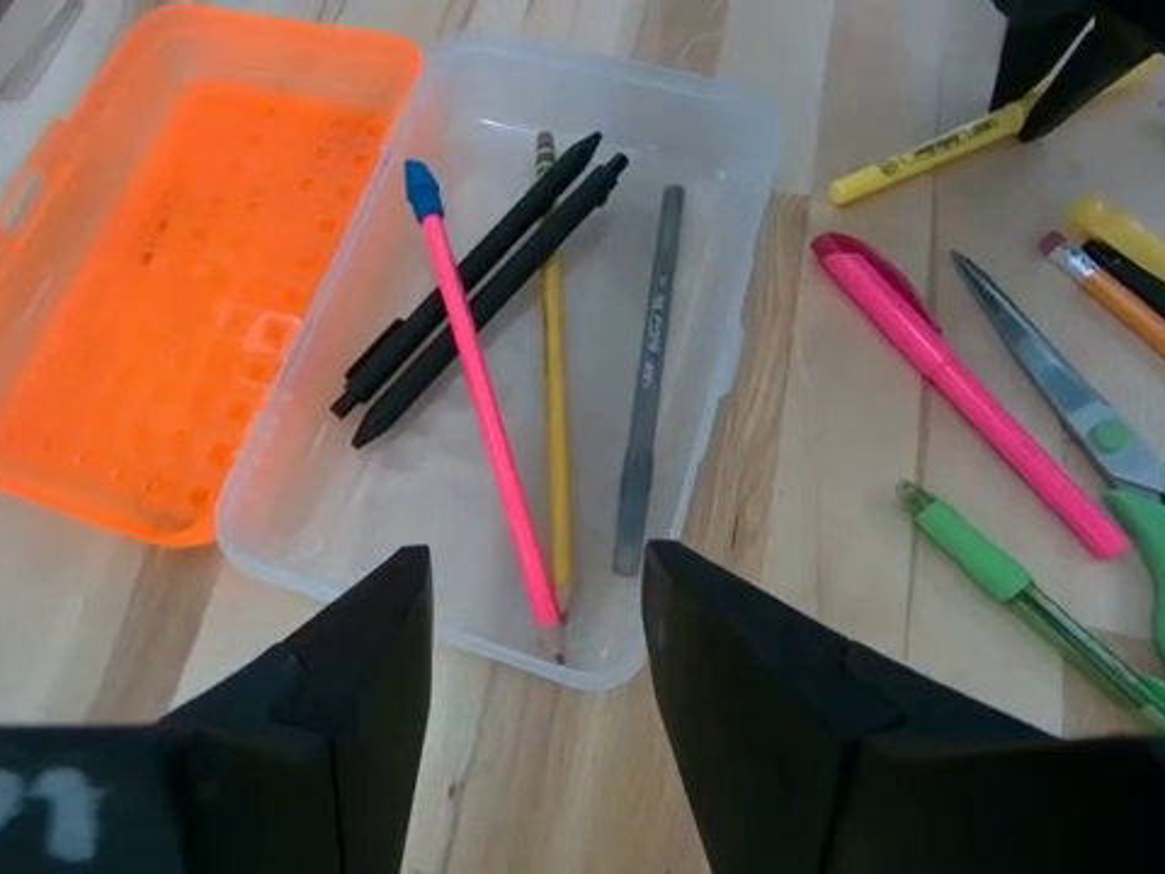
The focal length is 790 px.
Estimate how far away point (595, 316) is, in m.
0.286
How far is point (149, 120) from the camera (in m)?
0.340
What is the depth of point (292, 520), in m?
0.263
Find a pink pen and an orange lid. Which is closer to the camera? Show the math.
Pink pen: pixel (952, 389), depth ≈ 25.8 cm
Orange lid: pixel (154, 292), depth ≈ 31.1 cm
Comparison: 25.8 < 31.1
Closer to the camera: pink pen
